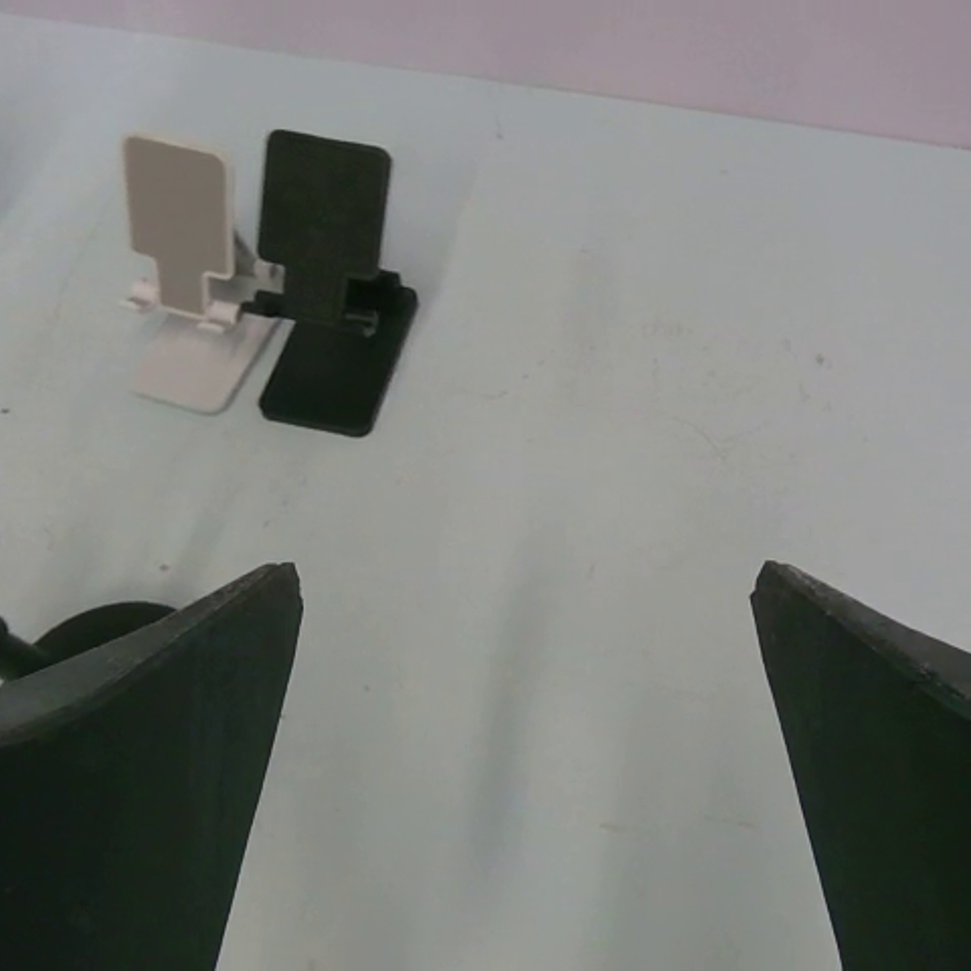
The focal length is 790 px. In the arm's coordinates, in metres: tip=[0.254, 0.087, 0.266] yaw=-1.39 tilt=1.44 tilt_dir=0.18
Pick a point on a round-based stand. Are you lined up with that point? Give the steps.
Round-based stand: at (92, 622)
Spot straight below the gripper: (521, 812)
Gap right in the picture ≈ -0.215 m
Gap up in the picture ≈ 0.087 m
Picture right, in the arm's axes = (cos(yaw), sin(yaw)) = (cos(-1.39), sin(-1.39)) = (0.180, -0.984)
Picture up, in the arm's axes = (-sin(yaw), cos(yaw)) = (0.984, 0.180)
Move = gap right · picture right + gap up · picture up = -0.215 · (0.180, -0.984) + 0.087 · (0.984, 0.180) = (0.047, 0.227) m
Goal = tip + move = (0.254, 0.087) + (0.047, 0.227) = (0.301, 0.314) m
Distance to move = √(0.047² + 0.227²) = 0.232 m
Lined up (within 0.02 m)? 0.232 ≥ 0.02, so no
